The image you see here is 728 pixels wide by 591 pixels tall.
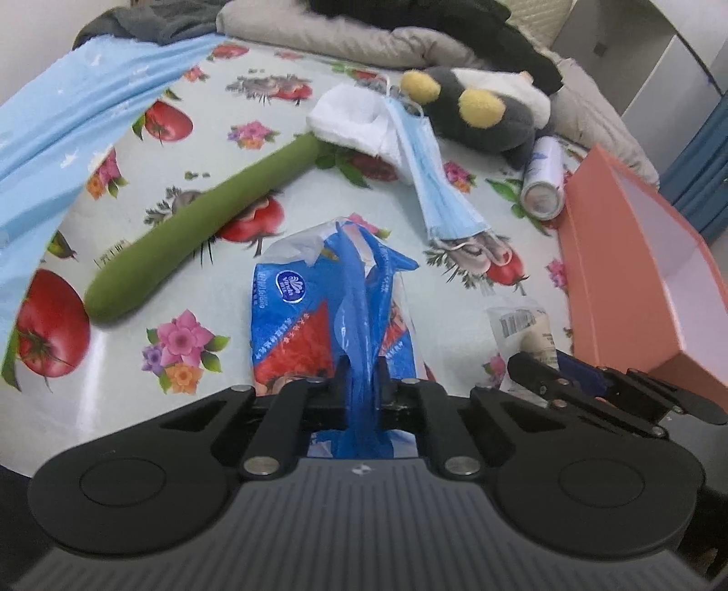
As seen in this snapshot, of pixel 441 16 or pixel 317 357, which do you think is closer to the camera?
pixel 317 357

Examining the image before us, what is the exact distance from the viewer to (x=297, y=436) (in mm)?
74

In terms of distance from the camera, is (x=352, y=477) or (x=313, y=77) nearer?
(x=352, y=477)

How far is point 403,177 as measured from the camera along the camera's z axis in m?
0.337

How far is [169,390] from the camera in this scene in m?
0.182

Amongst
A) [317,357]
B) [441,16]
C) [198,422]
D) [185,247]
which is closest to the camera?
[198,422]

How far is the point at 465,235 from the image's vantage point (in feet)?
1.104

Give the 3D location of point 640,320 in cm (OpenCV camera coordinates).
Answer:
(22.9, 2.9, 20.9)

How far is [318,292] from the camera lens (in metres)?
0.173

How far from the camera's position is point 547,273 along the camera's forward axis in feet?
1.137

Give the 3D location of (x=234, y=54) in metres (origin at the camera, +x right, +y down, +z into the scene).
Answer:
(-0.213, -0.381, 0.438)

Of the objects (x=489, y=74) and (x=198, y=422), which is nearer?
(x=198, y=422)

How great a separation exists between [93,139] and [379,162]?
1.148ft

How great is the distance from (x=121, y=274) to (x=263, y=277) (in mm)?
108

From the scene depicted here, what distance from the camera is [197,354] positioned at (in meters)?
0.201

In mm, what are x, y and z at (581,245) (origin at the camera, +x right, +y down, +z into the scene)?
(258, -46, 340)

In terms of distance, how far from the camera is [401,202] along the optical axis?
1.115ft

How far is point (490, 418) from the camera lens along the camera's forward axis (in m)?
0.077

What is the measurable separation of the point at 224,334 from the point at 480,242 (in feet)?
0.866

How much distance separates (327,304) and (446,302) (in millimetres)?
145

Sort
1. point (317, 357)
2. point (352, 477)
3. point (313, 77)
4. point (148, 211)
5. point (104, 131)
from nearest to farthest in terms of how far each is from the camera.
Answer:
point (352, 477) < point (317, 357) < point (148, 211) < point (104, 131) < point (313, 77)

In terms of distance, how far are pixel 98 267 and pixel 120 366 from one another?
0.242 feet

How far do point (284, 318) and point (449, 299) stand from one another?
16.2 cm
